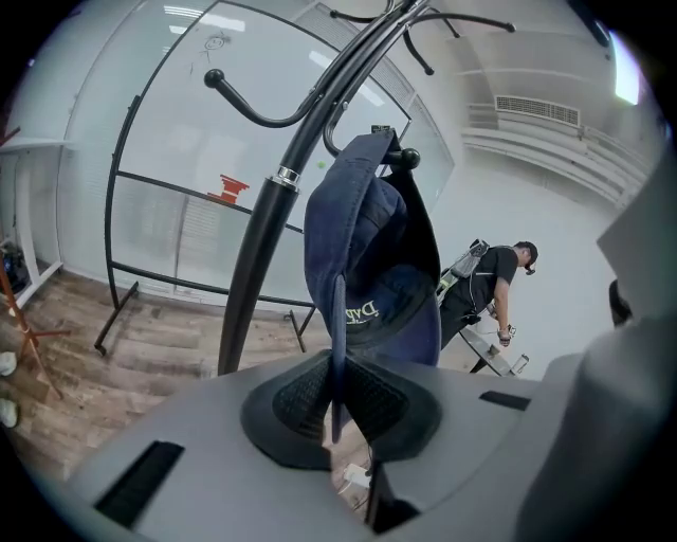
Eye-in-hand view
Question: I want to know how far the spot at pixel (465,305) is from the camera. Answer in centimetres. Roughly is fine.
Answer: 104 cm

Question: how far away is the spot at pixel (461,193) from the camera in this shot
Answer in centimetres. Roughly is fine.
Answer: 161 cm

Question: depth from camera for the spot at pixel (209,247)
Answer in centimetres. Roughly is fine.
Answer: 84 cm

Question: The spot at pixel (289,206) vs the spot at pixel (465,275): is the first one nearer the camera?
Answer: yes

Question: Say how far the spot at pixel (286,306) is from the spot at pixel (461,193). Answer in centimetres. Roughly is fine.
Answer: 243 cm

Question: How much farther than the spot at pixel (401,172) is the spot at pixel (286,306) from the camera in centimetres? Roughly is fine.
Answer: 121 cm

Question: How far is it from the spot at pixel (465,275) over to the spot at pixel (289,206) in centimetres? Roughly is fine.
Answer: 138 cm

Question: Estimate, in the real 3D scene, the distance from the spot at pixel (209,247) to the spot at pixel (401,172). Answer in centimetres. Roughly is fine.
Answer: 111 cm

